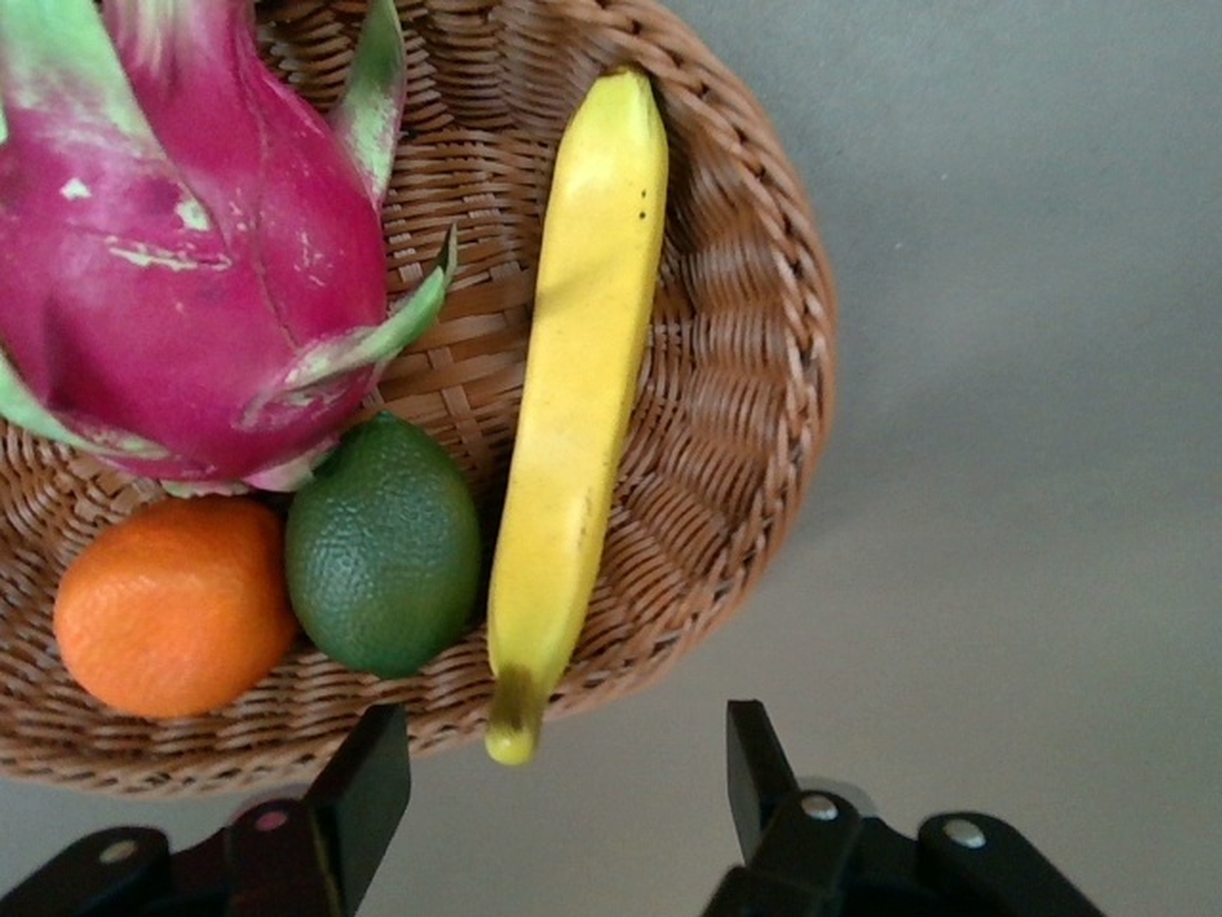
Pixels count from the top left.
what depth is the yellow banana at
[A] 15.3 inches
[B] 3.0 inches
[C] 8.9 inches
[D] 5.2 inches
Answer: [C] 8.9 inches
How wide is the yellow banana from the gripper's point of view?
[A] 0.3 inches
[B] 1.3 inches
[C] 0.1 inches
[D] 0.6 inches
Answer: [B] 1.3 inches
What's the straight distance from the wicker basket at [757, 411] over to the yellow banana at [573, 392]?
[A] 1.0 inches
[B] 2.3 inches
Answer: [B] 2.3 inches
Let me know the length of the yellow banana.
[A] 33.7 inches
[B] 3.5 inches
[C] 15.8 inches
[D] 7.4 inches
Answer: [D] 7.4 inches
Range to the wicker basket?
[A] 15.5 inches
[B] 9.2 inches
Answer: [B] 9.2 inches
